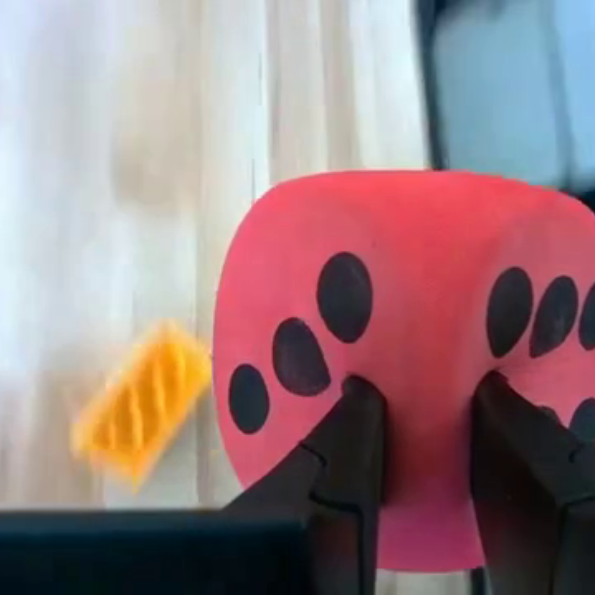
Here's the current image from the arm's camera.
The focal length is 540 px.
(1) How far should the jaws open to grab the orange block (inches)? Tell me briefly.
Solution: I'd put it at 1.4 inches.
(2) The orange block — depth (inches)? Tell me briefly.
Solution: It's about 9.1 inches away.
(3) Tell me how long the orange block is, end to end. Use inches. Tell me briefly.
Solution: About 2.6 inches.
